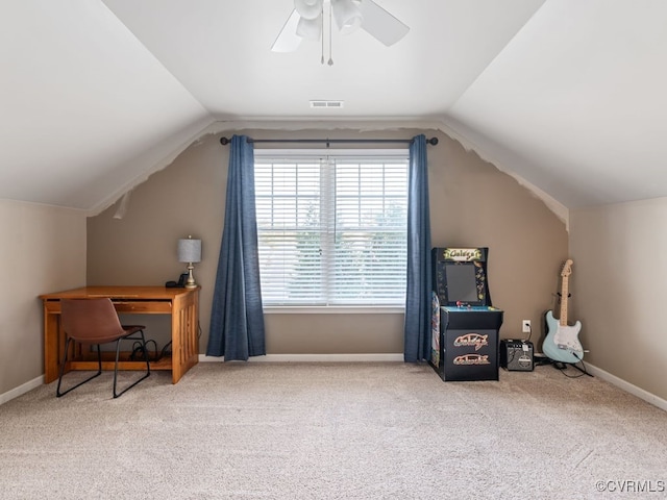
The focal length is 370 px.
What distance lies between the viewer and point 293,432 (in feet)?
8.18

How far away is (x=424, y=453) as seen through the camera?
224cm

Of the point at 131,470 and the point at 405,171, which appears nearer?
the point at 131,470

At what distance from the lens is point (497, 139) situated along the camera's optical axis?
3588 mm

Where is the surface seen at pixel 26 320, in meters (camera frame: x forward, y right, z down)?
(3.14, -2.58, 0.59)

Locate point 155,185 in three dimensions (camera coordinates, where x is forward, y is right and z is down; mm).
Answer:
(3896, -1850, -667)

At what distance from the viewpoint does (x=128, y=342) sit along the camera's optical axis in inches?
152

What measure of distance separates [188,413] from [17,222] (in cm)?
211

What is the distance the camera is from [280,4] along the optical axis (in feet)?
6.69

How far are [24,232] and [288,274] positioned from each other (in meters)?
2.30

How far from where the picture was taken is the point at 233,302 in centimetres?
377

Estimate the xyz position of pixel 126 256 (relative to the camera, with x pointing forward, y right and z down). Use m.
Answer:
(3.90, -2.16, 0.07)

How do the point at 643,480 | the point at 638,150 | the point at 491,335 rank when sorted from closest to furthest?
the point at 643,480 < the point at 638,150 < the point at 491,335

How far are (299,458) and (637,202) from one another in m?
3.27

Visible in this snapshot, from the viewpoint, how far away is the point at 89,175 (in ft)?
11.0

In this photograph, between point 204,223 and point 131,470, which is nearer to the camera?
point 131,470

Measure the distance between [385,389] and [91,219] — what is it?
3.41m

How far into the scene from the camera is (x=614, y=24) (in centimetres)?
182

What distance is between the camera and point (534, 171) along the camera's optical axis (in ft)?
12.1

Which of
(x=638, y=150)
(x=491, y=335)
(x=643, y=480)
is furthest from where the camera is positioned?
(x=491, y=335)

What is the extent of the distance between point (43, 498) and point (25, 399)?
1.48 m

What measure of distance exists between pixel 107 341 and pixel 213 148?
6.84 ft

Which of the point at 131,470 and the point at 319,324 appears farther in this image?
the point at 319,324
